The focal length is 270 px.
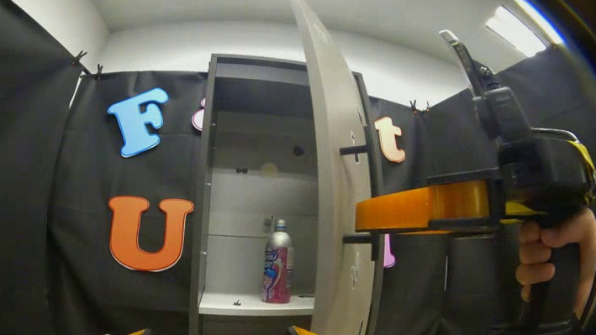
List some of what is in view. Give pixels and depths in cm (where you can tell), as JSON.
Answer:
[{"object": "tall dark cabinet", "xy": [207, 205]}, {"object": "bottle", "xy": [276, 264], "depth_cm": 53.2}]

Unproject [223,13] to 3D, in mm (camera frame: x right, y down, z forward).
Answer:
(-467, -1439, 1772)

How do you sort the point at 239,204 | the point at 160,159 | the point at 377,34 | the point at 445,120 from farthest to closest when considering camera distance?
the point at 377,34 → the point at 445,120 → the point at 160,159 → the point at 239,204

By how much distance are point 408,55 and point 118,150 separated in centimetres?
234.0

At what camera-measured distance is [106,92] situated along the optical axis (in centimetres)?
96.9

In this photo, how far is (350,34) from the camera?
194.4 centimetres

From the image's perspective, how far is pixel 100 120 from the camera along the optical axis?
917 mm

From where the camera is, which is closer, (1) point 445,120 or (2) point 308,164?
(2) point 308,164

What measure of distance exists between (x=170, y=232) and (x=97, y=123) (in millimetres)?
646

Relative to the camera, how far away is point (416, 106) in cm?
156.4

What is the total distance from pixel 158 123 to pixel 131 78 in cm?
34.4

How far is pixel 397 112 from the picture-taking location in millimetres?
1418

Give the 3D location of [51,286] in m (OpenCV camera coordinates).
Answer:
(-0.870, 0.460, 0.566)

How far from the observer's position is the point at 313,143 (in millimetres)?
920

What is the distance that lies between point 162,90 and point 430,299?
5.479 ft

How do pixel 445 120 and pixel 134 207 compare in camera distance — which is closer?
pixel 134 207

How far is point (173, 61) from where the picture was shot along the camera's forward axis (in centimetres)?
152.2

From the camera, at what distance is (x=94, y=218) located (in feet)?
2.476
